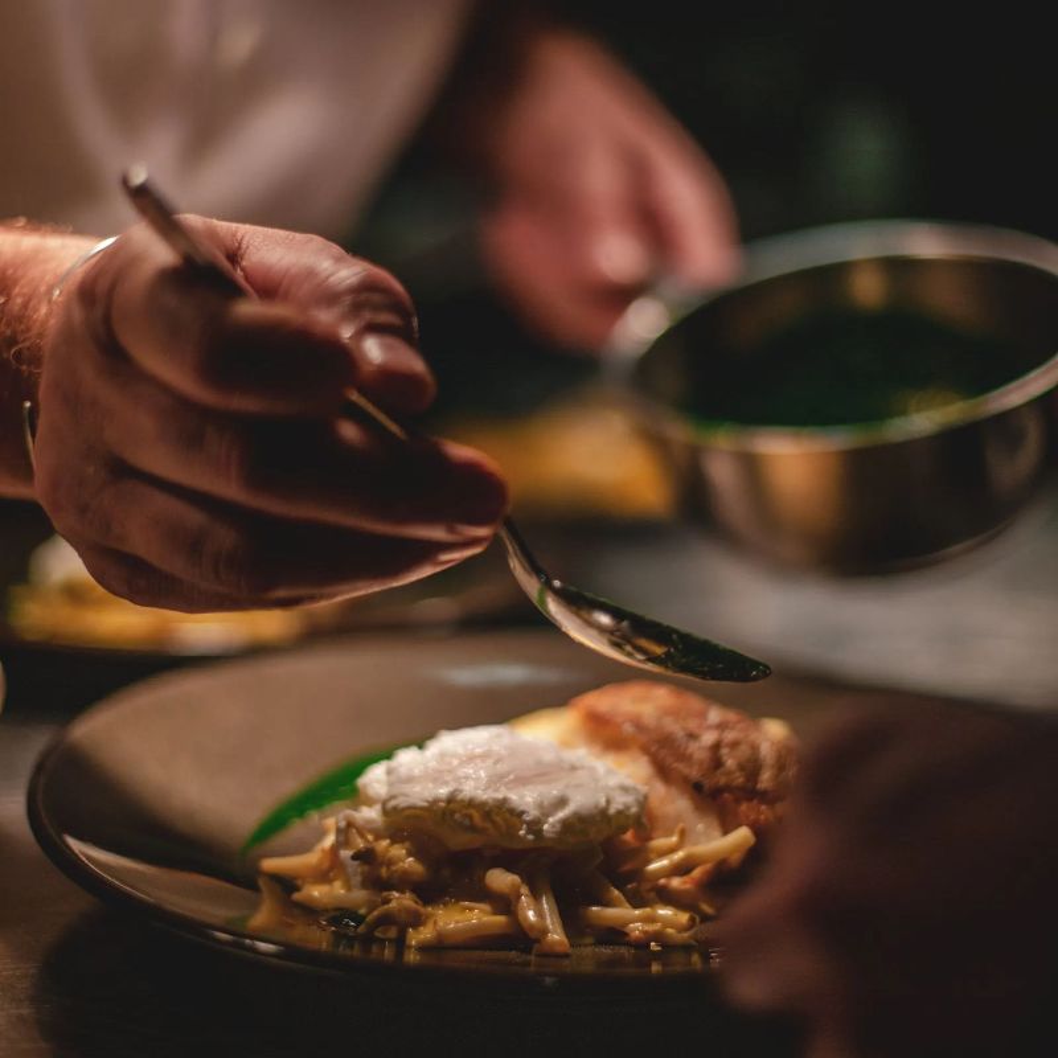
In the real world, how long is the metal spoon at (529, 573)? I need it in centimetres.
20.0 centimetres
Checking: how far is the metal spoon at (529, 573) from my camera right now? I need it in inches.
21.9 inches
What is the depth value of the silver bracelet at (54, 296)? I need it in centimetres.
52.6 centimetres
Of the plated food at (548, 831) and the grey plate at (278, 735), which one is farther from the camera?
the grey plate
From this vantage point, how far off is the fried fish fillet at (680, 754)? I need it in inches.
24.1 inches
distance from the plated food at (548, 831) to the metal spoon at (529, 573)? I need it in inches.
2.6 inches
